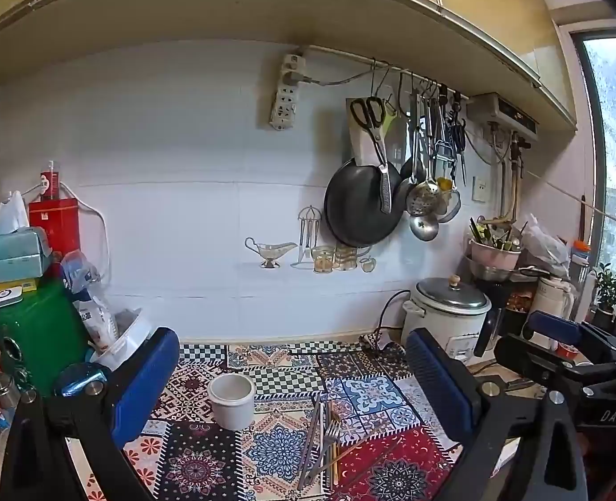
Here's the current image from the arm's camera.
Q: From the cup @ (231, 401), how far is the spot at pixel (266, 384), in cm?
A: About 18.7 cm
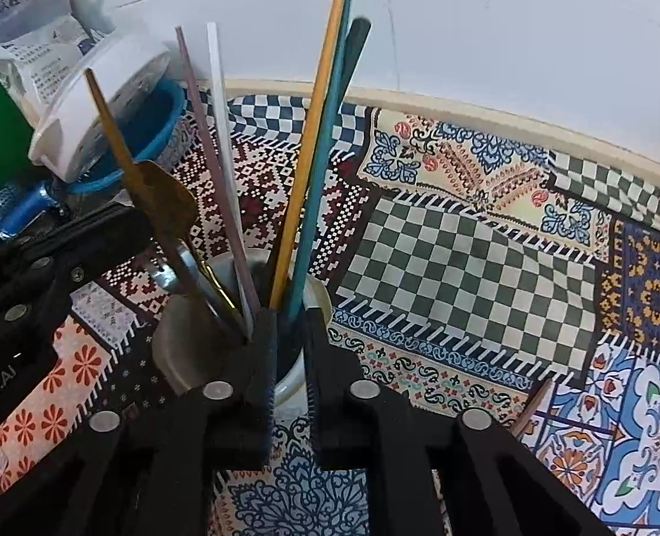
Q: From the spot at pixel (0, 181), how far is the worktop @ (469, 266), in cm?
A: About 50.7 cm
